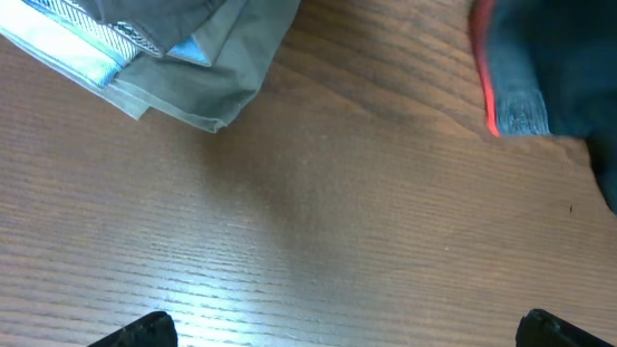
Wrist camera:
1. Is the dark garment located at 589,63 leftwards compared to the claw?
no
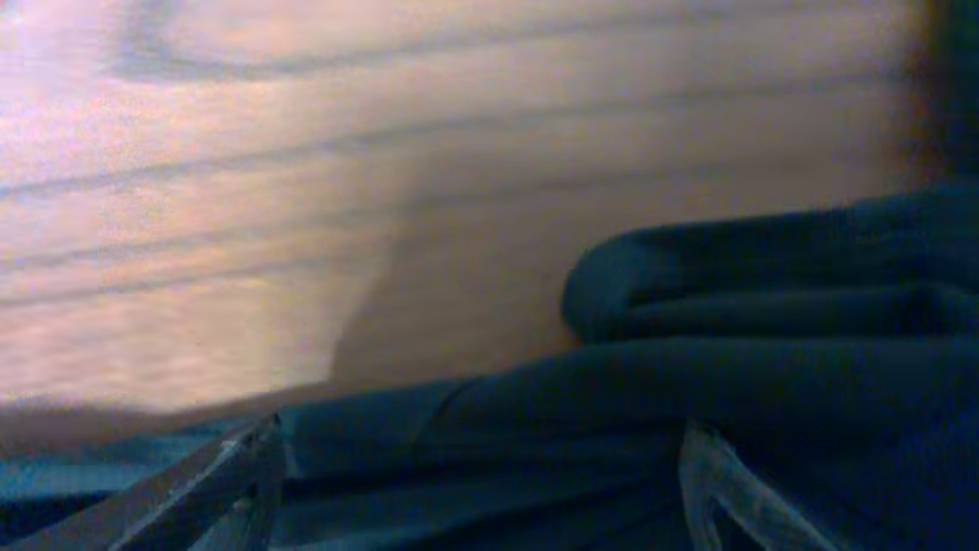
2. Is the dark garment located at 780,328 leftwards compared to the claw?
no
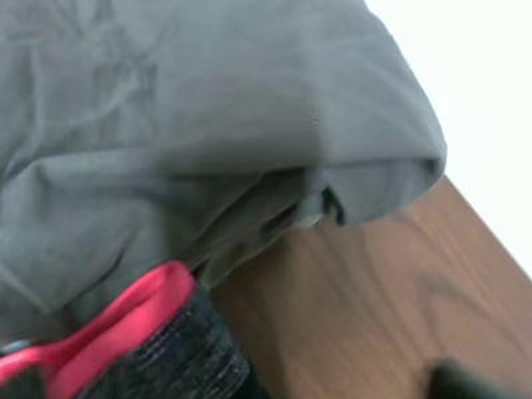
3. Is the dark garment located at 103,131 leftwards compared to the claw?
yes
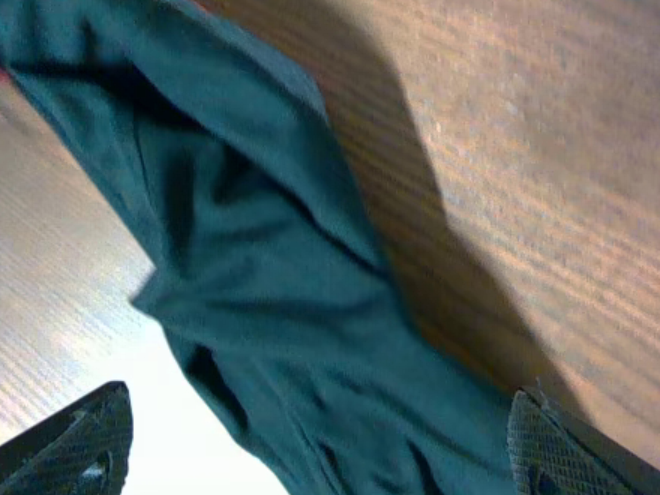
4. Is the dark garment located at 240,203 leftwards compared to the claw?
yes
